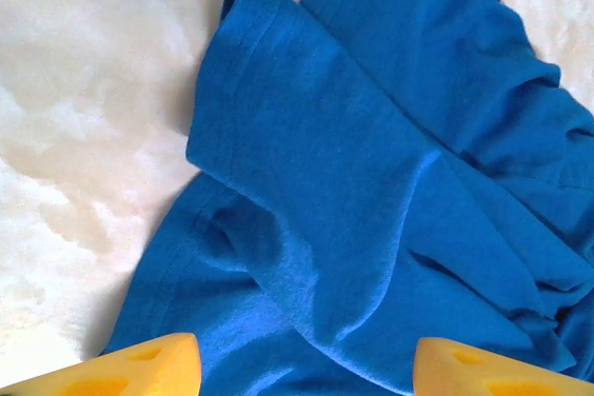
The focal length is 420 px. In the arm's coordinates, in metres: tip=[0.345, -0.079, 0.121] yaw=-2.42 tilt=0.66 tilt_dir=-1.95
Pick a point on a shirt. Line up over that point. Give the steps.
Shirt: at (395, 192)
Where the gripper would land: (171, 252)
Gap right in the image ≈ 0.106 m
Gap up in the image ≈ 0.021 m
Image right, in the arm's axes = (cos(yaw), sin(yaw)) = (cos(-2.42), sin(-2.42)) = (-0.751, -0.661)
Image up, in the arm's axes = (-sin(yaw), cos(yaw)) = (0.661, -0.751)
Move = gap right × image right + gap up × image up = 0.106 × (-0.751, -0.661) + 0.021 × (0.661, -0.751) = (-0.066, -0.086) m
New position = tip + move = (0.345, -0.079) + (-0.066, -0.086) = (0.279, -0.165) m
Length of the move = √((-0.066)² + (-0.086)²) = 0.108 m
Lined up before moving (within 0.02 m)? 0.108 ≥ 0.02, so no
